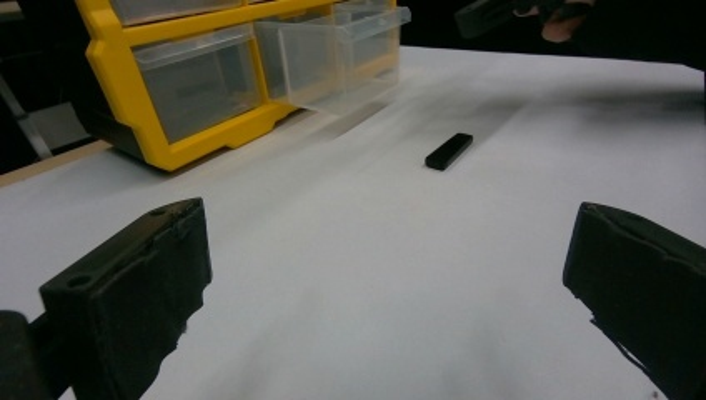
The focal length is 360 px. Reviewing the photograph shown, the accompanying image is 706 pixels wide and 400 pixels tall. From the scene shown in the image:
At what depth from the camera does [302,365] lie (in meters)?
0.16

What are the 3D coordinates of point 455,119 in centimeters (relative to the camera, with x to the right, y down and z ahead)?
(10.8, -8.6, 38.2)

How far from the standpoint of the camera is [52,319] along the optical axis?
0.06m

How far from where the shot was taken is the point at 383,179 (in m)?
0.29

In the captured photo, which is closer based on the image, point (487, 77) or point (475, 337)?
point (475, 337)

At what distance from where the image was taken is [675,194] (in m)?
0.25

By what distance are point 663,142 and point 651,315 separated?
32.5 centimetres

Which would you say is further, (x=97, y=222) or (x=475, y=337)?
(x=97, y=222)

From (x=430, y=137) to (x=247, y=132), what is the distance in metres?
0.18

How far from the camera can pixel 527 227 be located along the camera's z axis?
9.04 inches

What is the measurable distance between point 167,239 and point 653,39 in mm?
417

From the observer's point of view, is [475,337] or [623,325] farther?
[475,337]

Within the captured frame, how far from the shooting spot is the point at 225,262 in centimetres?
22.3

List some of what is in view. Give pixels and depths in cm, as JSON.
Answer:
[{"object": "organizer", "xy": [169, 92], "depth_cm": 30.5}, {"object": "black block", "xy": [448, 150], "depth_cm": 30.9}]

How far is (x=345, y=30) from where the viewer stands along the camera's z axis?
11.92 inches

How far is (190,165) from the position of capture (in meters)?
0.34

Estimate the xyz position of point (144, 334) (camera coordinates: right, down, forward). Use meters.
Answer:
(-0.038, 0.024, 0.065)

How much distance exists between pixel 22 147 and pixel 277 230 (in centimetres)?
176.8
